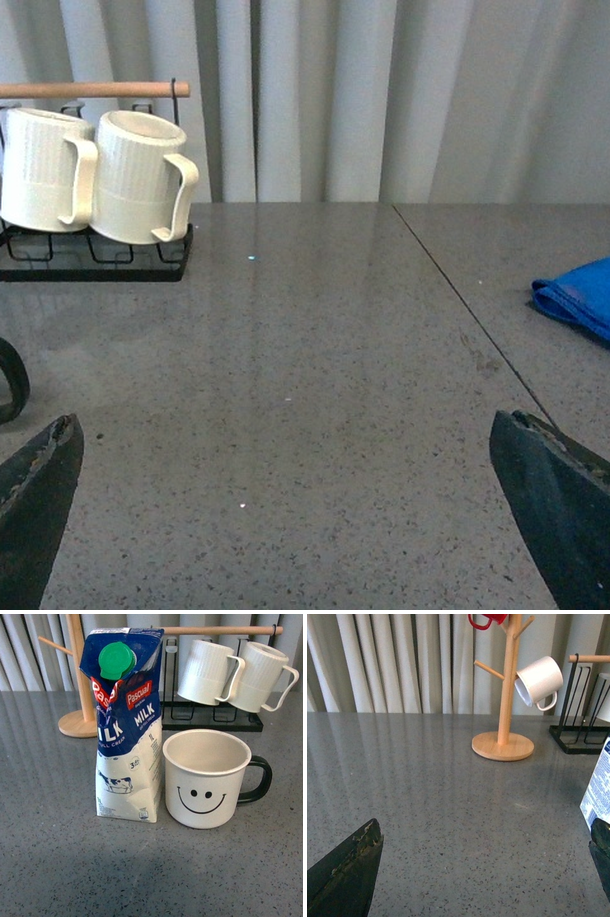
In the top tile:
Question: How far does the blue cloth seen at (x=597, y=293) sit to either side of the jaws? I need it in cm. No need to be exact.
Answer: right by 29 cm

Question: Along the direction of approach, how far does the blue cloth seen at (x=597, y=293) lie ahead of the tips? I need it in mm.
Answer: 279 mm

